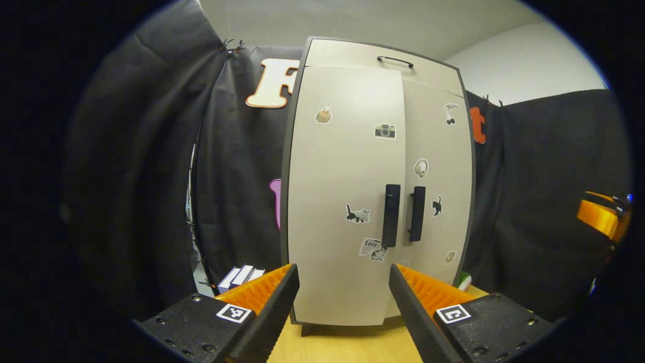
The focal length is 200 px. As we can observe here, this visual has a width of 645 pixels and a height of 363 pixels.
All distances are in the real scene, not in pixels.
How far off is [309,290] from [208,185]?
0.588 meters

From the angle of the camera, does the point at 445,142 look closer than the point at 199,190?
Yes

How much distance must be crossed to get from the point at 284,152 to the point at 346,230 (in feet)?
0.750

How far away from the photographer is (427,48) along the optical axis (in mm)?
1534

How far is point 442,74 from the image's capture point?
43.2cm

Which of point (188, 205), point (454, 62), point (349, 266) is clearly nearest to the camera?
point (349, 266)

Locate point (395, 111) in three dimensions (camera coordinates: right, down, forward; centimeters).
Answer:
(16.2, -18.2, 38.8)

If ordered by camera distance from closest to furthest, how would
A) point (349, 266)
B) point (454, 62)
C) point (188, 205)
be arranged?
1. point (349, 266)
2. point (188, 205)
3. point (454, 62)

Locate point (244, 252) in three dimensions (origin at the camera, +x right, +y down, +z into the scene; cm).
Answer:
(-34.5, 34.3, 73.4)

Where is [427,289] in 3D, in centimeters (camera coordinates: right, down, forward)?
(6.5, 7.9, 9.1)

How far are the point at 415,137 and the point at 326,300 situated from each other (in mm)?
505

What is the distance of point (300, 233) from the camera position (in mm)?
392

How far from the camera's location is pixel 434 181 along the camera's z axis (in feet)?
1.342

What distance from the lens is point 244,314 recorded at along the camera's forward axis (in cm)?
6.5

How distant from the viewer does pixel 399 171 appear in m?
0.388

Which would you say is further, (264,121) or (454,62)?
(454,62)

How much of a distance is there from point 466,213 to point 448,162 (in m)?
0.171

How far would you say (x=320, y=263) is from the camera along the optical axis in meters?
0.387

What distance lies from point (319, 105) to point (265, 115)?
1.335 feet

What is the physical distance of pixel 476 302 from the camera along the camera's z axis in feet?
0.177

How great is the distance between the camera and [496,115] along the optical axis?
73.0 cm

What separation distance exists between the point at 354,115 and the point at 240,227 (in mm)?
653

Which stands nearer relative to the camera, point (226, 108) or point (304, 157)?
point (304, 157)
